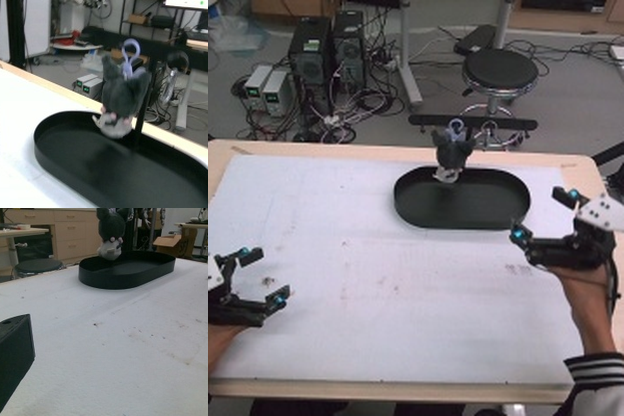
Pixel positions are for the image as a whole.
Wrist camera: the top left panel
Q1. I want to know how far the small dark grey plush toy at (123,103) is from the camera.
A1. about 13.0 inches

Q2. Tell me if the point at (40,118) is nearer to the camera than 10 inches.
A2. no

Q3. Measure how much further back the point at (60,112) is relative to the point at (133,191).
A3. about 3.9 inches

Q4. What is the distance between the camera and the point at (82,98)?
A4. about 23.1 inches

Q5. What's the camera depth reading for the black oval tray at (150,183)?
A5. about 13.4 inches

